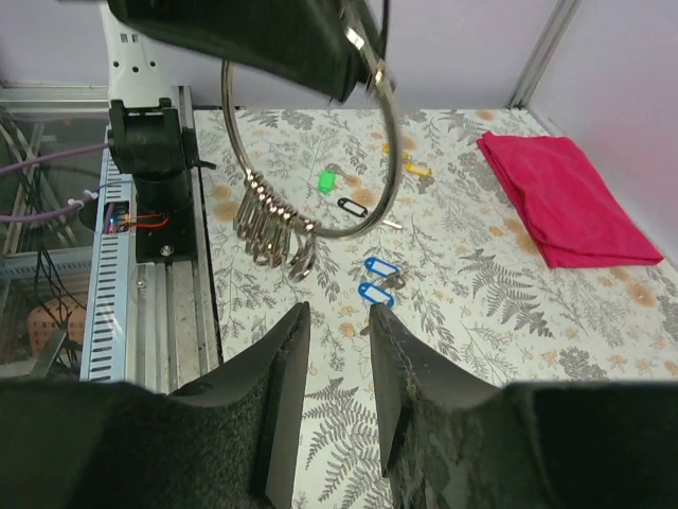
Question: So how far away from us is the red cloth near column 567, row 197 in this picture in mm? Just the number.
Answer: 693

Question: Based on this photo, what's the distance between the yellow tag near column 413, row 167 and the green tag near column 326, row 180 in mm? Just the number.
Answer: 161

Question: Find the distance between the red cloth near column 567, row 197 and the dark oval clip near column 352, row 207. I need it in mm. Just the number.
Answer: 374

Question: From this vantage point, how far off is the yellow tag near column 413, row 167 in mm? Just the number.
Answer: 703

